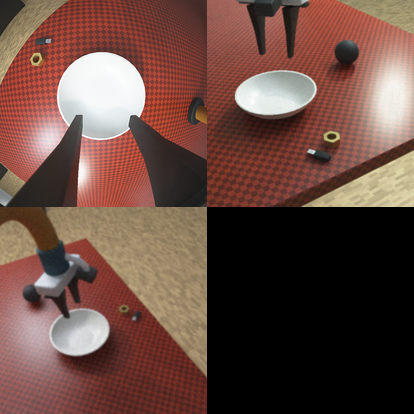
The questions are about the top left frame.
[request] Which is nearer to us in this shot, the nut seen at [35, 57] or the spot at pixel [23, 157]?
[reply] the nut seen at [35, 57]
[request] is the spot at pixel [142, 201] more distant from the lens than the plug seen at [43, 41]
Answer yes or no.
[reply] yes
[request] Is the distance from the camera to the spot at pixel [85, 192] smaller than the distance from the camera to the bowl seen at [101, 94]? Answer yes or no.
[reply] no
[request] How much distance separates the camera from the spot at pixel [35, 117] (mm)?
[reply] 195 millimetres
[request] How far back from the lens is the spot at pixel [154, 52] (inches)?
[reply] 7.8 inches
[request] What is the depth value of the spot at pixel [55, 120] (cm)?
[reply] 20.2 centimetres
